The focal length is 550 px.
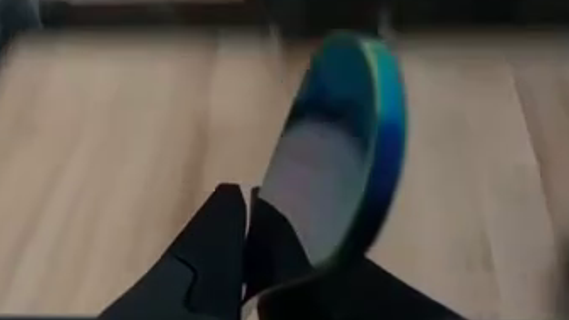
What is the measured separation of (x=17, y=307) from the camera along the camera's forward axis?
39.1 cm

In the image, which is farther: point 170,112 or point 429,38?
point 429,38

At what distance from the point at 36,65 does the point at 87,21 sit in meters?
0.08

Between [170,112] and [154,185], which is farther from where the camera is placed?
[170,112]

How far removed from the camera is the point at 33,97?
544mm

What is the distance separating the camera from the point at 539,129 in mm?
494

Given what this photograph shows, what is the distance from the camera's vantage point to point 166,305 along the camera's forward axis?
6.1 centimetres

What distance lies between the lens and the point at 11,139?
0.50 m

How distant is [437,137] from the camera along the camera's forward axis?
490 mm

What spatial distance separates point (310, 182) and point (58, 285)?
1.233ft

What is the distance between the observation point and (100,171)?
474 millimetres

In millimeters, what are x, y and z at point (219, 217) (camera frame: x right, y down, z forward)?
(-11, 9, 89)

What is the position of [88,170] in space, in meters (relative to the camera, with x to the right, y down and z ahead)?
(-0.176, 0.010, 0.476)

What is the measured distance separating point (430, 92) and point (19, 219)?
0.39m

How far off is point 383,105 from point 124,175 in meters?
0.43

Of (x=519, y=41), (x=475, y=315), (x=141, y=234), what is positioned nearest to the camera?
(x=475, y=315)

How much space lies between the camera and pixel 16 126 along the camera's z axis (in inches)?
20.31
